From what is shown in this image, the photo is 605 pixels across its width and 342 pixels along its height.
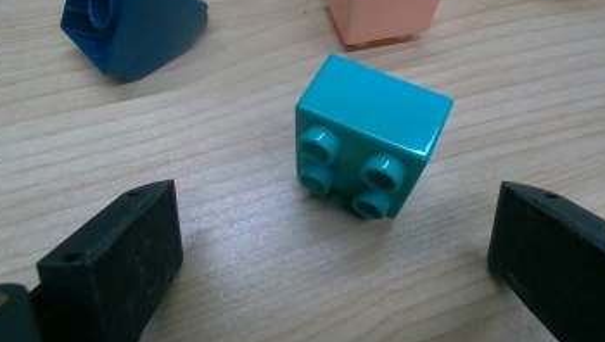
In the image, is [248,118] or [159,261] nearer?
[159,261]

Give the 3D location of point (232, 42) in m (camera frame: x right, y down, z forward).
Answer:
(-0.026, -0.048, 0.141)

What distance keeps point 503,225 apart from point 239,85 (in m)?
0.092

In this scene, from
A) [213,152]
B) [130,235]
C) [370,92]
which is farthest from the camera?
[213,152]

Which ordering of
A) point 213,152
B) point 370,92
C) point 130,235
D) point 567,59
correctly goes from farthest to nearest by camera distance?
point 567,59, point 213,152, point 370,92, point 130,235

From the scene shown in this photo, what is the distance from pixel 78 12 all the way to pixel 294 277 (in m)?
0.113

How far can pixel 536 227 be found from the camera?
7.3cm

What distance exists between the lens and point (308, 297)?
0.096 m

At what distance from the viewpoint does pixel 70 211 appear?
107 millimetres

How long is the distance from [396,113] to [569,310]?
0.163 feet

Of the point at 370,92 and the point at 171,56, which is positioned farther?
the point at 171,56

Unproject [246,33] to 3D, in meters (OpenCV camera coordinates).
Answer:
(-0.021, -0.052, 0.143)

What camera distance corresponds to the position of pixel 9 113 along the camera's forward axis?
124mm

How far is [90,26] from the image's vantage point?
5.02 inches

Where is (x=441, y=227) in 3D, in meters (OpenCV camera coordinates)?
(0.039, 0.016, 0.105)

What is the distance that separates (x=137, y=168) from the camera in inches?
4.50

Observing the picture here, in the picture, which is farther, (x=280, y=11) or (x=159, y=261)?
(x=280, y=11)

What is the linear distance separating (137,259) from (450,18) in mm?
141

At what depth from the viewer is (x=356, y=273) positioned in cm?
9.9

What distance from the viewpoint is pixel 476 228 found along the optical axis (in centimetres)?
10.5

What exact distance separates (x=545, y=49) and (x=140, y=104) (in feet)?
0.482

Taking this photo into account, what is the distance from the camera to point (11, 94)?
12.8 cm

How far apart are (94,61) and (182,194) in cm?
5.4
